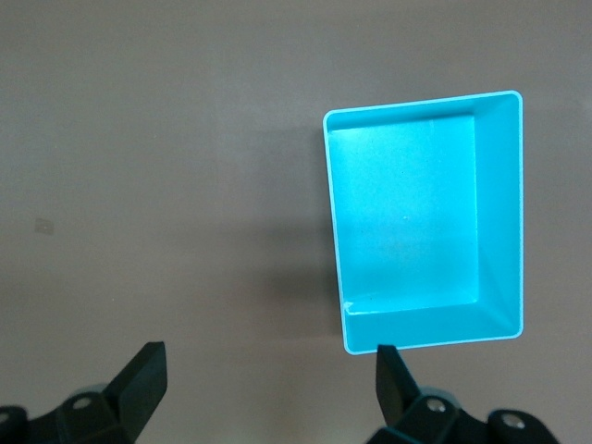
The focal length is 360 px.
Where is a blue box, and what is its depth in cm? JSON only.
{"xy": [426, 173], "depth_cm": 53.8}
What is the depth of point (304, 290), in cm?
57.1
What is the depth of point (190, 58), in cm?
51.4
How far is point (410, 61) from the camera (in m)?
0.513
